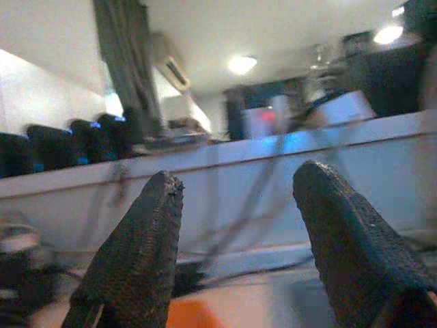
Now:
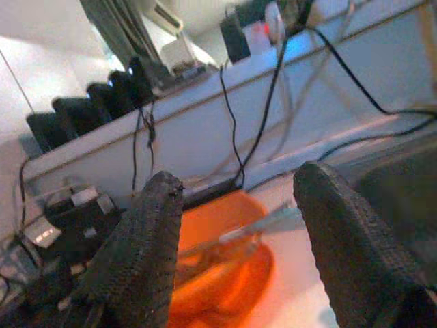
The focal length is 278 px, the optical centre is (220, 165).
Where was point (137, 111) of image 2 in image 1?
[114, 162]
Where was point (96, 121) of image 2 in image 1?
[69, 160]
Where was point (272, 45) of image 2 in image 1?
[272, 134]
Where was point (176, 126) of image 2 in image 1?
hidden
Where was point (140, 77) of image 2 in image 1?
[129, 129]
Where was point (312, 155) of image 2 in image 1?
[291, 256]
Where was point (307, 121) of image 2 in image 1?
[292, 219]
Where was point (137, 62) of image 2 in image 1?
[131, 113]
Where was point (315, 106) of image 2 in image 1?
hidden
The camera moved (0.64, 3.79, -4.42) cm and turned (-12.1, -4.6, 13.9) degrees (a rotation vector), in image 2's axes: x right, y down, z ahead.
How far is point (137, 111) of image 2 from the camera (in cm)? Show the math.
In image 1: (114, 162)
Lens distortion: small
With the camera's turn undone = (114, 162) rotated by (12.1, 4.6, -13.9) degrees = (133, 127)
Disparity in y = 127 - 111 = 16 px
Pixels from centre = 127 - 165 = -38 px
Depth = (focal length · move down - pixels from centre · move ahead) / disparity = (278 · 3.79 - (-38) · (-4.42)) / 16 = (1053.62 - 167.96) / 16 = 885.66 / 16 = 55.4 cm
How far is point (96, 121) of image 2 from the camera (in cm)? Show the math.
In image 1: (69, 160)
Lens distortion: small
With the camera's turn undone = (69, 160) rotated by (12.1, 4.6, -13.9) degrees = (91, 135)
Disparity in y = 135 - 121 = 14 px
Pixels from centre = 135 - 165 = -30 px
Depth = (focal length · move down - pixels from centre · move ahead) / disparity = (278 · 3.79 - (-30) · (-4.42)) / 14 = (1053.62 - 132.6) / 14 = 921.02 / 14 = 65.8 cm
